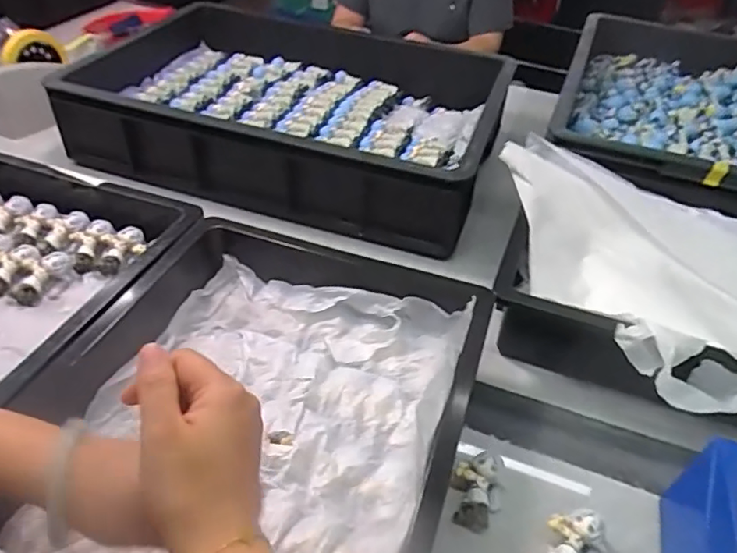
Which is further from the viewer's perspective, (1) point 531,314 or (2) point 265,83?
(2) point 265,83

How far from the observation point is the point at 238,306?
57.6 cm

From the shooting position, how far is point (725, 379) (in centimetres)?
48.5

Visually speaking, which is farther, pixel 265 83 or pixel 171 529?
pixel 265 83

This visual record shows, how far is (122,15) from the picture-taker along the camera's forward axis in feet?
3.569

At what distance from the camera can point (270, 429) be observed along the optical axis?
457 millimetres

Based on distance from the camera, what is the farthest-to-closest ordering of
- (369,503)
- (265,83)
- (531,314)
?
(265,83), (531,314), (369,503)

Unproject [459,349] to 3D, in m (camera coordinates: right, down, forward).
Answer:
(0.079, 0.063, 0.488)

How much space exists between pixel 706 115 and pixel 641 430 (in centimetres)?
61.2

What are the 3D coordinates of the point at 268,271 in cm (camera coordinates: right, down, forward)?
(-10.2, -0.5, 58.1)

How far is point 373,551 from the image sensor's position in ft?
1.307

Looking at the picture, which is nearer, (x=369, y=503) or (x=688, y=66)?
(x=369, y=503)

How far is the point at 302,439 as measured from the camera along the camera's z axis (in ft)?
1.495

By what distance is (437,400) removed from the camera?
45.9cm

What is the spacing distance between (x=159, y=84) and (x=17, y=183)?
0.319 metres

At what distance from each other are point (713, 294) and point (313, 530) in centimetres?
50.2

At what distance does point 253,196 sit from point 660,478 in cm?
56.2

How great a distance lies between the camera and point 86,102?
0.695 metres

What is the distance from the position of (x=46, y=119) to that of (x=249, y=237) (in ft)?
1.414

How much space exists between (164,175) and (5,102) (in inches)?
9.86

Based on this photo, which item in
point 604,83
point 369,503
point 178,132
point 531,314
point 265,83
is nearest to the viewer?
point 369,503

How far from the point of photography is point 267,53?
0.964 metres

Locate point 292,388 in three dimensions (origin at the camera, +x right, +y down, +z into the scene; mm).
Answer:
(-67, 99, 498)
